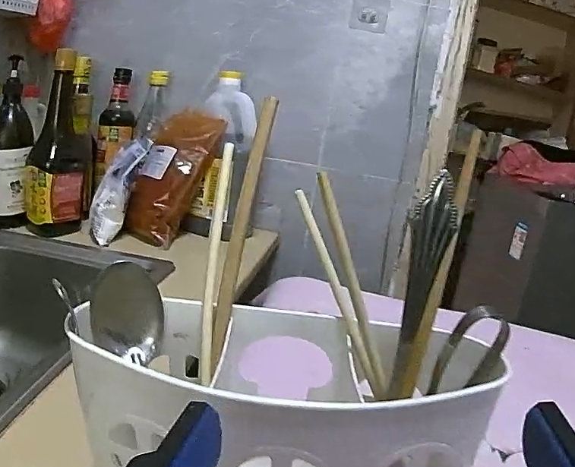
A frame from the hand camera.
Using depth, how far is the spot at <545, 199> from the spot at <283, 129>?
Just about 725 mm.

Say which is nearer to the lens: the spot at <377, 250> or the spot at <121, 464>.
Closer: the spot at <121, 464>

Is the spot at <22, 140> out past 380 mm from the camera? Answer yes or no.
Yes.

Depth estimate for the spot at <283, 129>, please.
The depth is 754 mm.

